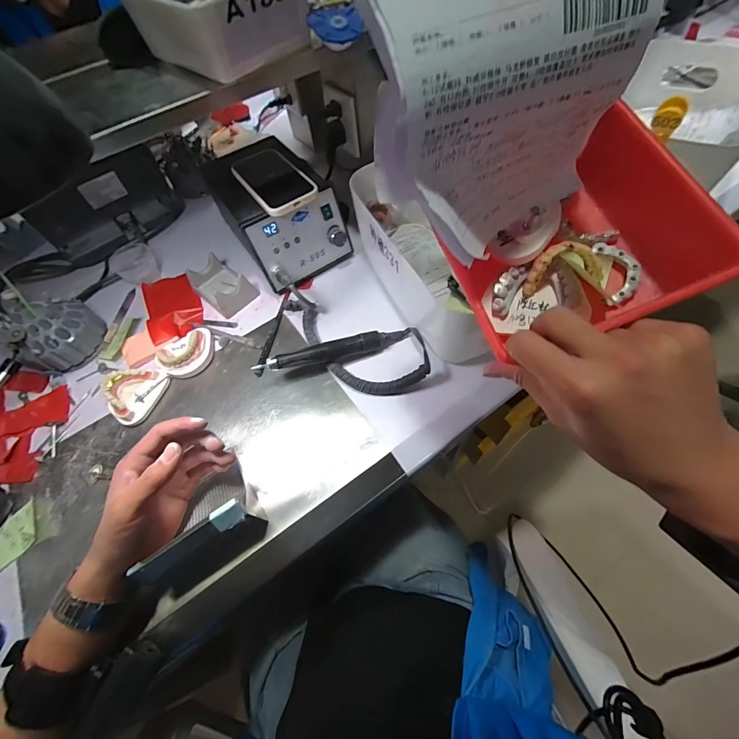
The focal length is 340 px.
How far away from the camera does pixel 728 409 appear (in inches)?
46.72

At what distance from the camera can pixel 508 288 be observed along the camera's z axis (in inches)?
10.66

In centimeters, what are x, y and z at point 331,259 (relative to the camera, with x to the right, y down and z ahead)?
(-6.0, -17.4, 54.1)

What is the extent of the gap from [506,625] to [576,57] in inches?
21.86

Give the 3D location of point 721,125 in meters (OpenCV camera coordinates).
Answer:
(0.577, -0.400, 0.560)

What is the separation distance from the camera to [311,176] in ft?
1.558

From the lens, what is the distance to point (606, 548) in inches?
42.26

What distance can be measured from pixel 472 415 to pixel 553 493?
95.2 cm

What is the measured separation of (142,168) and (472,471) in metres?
0.935

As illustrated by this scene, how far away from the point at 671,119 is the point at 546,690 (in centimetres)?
72.3

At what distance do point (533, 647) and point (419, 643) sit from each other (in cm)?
14.1

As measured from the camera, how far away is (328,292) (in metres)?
0.529

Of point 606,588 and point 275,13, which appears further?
point 606,588

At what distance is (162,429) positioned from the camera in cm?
31.3

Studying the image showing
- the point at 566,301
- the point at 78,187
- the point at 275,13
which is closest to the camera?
the point at 566,301

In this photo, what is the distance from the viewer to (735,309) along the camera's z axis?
4.647ft

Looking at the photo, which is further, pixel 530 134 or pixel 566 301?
pixel 566 301

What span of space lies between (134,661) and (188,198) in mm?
703

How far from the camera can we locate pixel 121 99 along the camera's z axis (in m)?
0.361

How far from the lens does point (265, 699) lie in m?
0.471

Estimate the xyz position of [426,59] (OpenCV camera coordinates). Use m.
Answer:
(0.027, -0.146, 0.161)

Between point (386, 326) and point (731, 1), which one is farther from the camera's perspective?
point (731, 1)

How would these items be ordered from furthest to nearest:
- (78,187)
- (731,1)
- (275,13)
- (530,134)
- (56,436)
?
(731,1) → (78,187) → (56,436) → (275,13) → (530,134)
